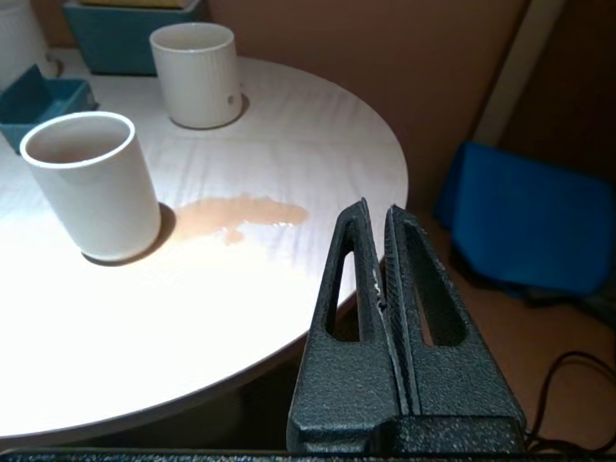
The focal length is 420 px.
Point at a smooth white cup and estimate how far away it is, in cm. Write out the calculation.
Pixel: (195, 72)
Edge pixels: (159, 80), (238, 69)
Size in pixels = √((238 − 159)² + (80 − 69)²) = 80 px
True size ≈ 8.7 cm
Depth = focal length × true size / size in pixels = 420 × 8.7 / 80 = 45.7 cm
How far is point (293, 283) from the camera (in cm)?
32.4
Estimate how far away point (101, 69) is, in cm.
57.8
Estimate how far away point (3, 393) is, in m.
0.256
